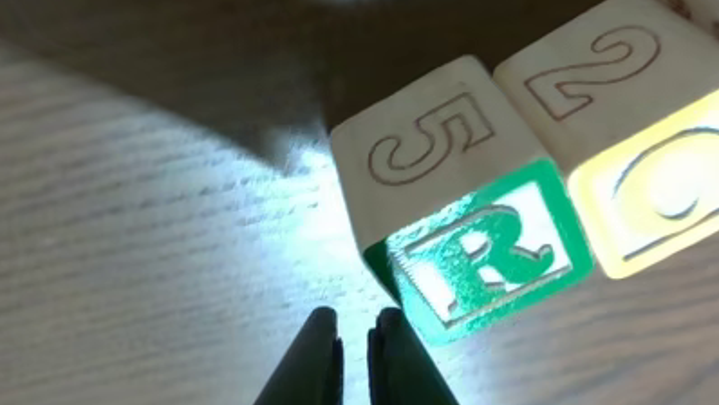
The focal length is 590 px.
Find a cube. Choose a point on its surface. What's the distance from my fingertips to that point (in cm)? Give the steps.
Where the fingertips would meet: at (344, 341), depth ≈ 9.5 cm
Cube: at (638, 96), depth ≈ 8.3 cm
Forward = object depth - fingertip depth = 8.3 - 9.5 = -1.2 cm
Right of the fingertips ≈ 4.2 cm
Down from the fingertips ≈ -3.9 cm
Distance = √(forward² + right² + down²) = √((-1.2)² + 4.2² + (-3.9)²) = 5.9 cm
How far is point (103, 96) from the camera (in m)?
0.094
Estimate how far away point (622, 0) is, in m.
0.099
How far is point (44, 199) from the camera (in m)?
0.103
